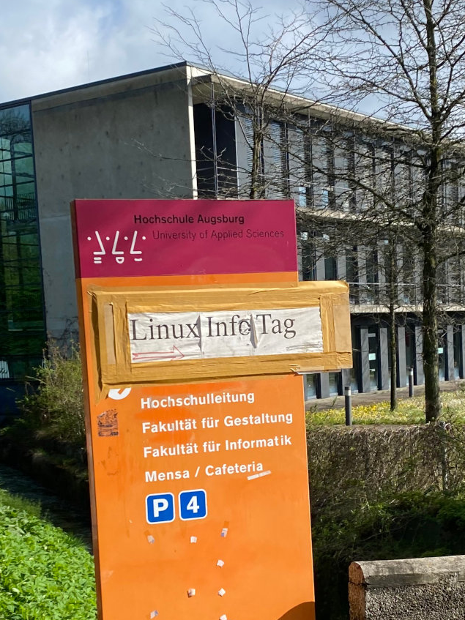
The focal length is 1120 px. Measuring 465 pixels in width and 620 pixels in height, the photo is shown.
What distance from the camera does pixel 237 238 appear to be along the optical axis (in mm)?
4263

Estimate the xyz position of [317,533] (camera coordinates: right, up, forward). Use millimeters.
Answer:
(806, -2112, 10455)

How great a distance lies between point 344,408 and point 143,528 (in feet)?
63.7

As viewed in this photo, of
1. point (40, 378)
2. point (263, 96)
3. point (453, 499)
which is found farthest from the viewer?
point (40, 378)

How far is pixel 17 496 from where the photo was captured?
812 inches

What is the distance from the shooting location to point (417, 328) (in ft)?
142

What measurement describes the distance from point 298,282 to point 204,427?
2.35 ft

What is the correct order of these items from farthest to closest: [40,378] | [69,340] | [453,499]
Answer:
[69,340], [40,378], [453,499]

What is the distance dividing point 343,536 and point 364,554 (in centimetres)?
36

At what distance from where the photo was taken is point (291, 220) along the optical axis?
4.33 metres

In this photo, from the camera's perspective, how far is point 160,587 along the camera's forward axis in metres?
4.03

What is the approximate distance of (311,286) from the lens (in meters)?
4.35

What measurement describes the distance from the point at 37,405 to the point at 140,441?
909 inches

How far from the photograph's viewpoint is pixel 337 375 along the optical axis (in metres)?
41.3

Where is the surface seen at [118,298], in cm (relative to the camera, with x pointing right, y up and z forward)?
(-40, 4, 399)

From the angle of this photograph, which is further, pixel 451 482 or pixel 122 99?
pixel 122 99

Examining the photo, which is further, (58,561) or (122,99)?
(122,99)

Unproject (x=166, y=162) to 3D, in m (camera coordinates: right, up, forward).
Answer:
(-2.14, 4.74, 37.08)

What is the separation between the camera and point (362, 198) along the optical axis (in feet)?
56.4

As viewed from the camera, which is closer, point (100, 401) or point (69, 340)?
point (100, 401)

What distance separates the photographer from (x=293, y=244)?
4330mm

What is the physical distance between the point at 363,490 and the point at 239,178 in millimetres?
9812

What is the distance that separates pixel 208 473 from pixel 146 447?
0.26 m
